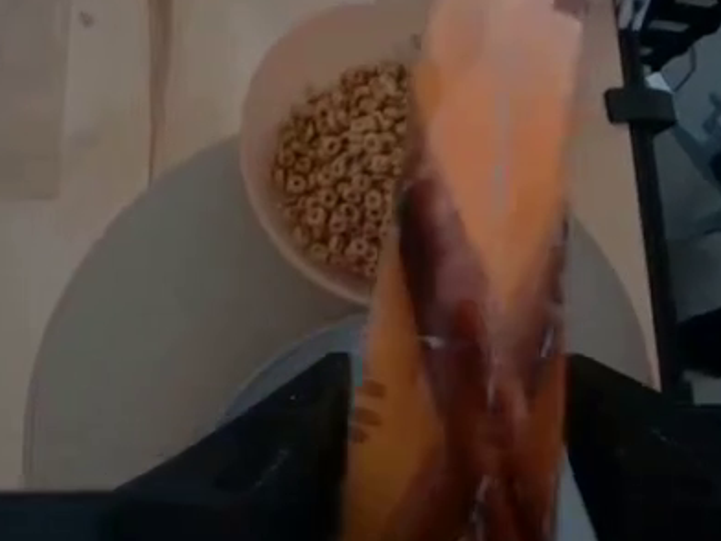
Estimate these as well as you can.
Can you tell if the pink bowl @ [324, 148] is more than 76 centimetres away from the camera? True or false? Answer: false
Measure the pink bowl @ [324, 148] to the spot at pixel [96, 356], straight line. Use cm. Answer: 16.9 centimetres
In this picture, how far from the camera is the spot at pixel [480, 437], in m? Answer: 0.077 metres
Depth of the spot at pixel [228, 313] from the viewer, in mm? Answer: 346 millimetres
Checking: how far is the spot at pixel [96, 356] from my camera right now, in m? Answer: 0.326 metres
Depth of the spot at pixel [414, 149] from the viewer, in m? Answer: 0.082 metres
